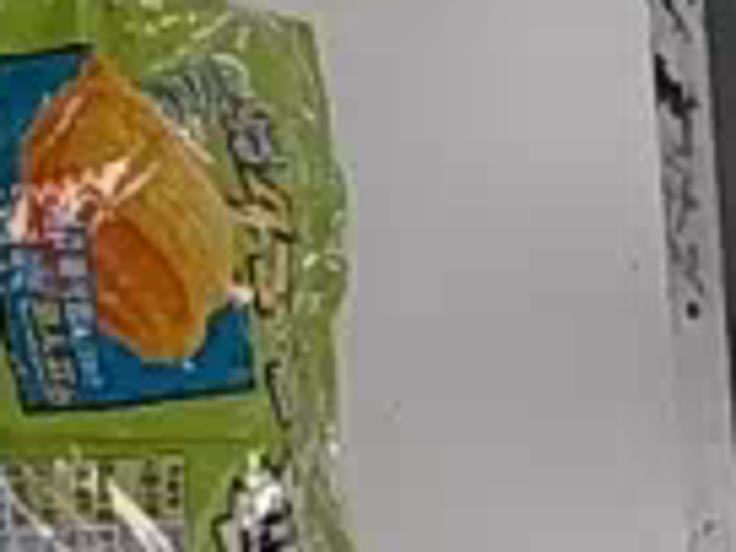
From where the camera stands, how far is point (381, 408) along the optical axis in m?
0.354

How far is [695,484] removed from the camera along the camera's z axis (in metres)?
2.484

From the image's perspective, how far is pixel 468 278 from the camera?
401mm

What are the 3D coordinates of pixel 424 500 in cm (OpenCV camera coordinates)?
(1.7, 7.0, 36.9)

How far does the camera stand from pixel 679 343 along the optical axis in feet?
8.129

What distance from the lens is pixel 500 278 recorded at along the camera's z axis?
418 mm

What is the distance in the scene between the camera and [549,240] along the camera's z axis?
44.8 cm

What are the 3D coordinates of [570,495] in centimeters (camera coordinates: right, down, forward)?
(7.5, 8.2, 44.4)

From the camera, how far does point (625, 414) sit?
48.7cm

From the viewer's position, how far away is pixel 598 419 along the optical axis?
466 millimetres

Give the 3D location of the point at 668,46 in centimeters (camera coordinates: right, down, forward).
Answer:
(64.5, -49.8, 256.8)

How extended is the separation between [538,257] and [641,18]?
0.158 metres

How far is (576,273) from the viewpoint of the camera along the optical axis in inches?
18.28
